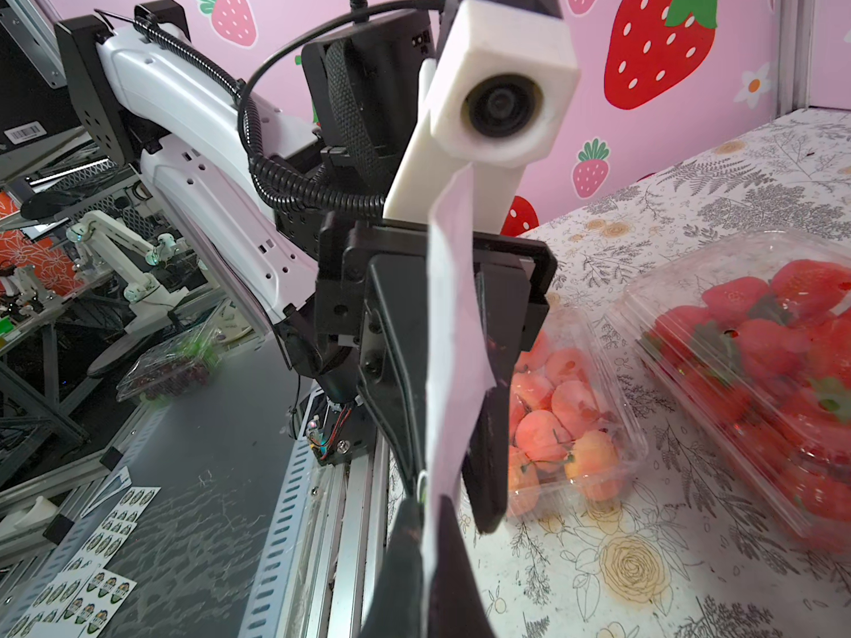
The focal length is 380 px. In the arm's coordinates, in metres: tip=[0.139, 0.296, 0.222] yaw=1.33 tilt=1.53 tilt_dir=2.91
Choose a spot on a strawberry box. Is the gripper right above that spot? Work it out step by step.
Strawberry box: pixel (807, 348)
Spot straight below the gripper: below the picture
Gap right in the picture: about 0.210 m
Gap up in the picture: about 0.144 m
Picture right, in the arm's axes = (cos(yaw), sin(yaw)) = (cos(1.33), sin(1.33)) = (0.238, 0.971)
Picture up, in the arm's axes = (-sin(yaw), cos(yaw)) = (-0.971, 0.238)
Move = gap right * picture right + gap up * picture up = 0.210 * (0.238, 0.971) + 0.144 * (-0.971, 0.238) = (-0.090, 0.238) m
Target = tip + move = (0.139, 0.296) + (-0.090, 0.238) = (0.049, 0.534) m
Distance to move = sqrt((-0.090)^2 + 0.238^2) = 0.254 m
Lined up (within 0.02 m)? 0.254 >= 0.02, so no
